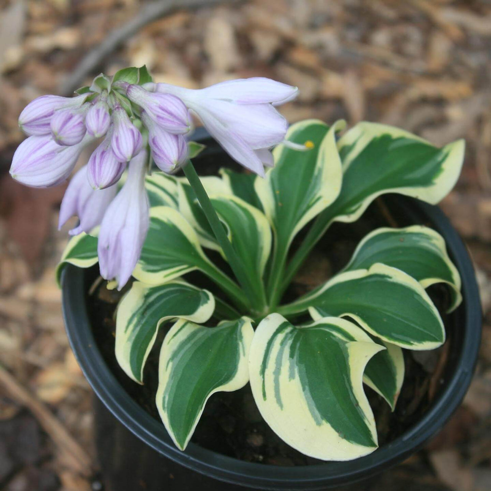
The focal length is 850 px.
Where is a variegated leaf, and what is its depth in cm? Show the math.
Position in the image: (299, 189)
Opposite edges: (272, 307), (321, 121)
Apparent size = sqrt((321 - 272)^2 + (307 - 121)^2) = 192 px
Real size ≈ 8.2 cm
Distance from the camera = focal length * real size / apparent size = 850 * 8.2 / 192 = 36.3 cm
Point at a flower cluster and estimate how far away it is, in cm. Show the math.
Position in the image: (132, 147)
Opposite edges: (26, 184), (295, 94)
Apparent size = sqrt((295 - 26)^2 + (184 - 94)^2) = 284 px
Real size ≈ 8.7 cm
Distance from the camera = focal length * real size / apparent size = 850 * 8.7 / 284 = 26.0 cm
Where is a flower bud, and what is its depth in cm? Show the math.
Position in the image: (124, 225)
Opposite edges: (117, 287), (143, 150)
Apparent size = sqrt((143 - 117)^2 + (287 - 150)^2) = 139 px
Real size ≈ 4.4 cm
Distance from the camera = focal length * real size / apparent size = 850 * 4.4 / 139 = 26.9 cm
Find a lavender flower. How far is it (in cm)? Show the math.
Position in the image: (240, 116)
Opposite edges: (147, 83), (284, 136)
Apparent size = sqrt((284 - 147)^2 + (136 - 83)^2) = 147 px
Real size ≈ 4.5 cm
Distance from the camera = focal length * real size / apparent size = 850 * 4.5 / 147 = 26.0 cm
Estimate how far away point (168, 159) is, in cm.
25.3
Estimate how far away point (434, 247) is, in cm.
33.4
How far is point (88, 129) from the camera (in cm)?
25.0
